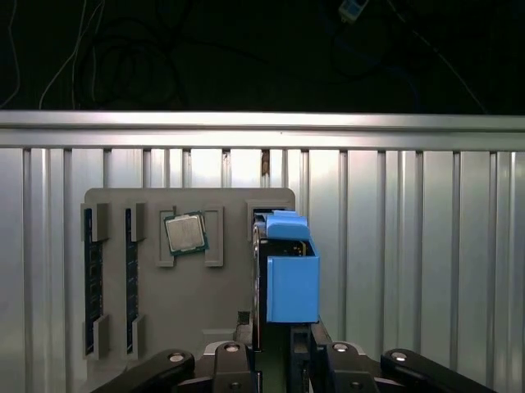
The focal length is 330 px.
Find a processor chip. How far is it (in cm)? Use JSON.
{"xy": [184, 229], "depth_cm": 30.7}
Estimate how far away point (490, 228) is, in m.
0.34
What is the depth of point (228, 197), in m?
0.32
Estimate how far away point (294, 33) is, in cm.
112.8
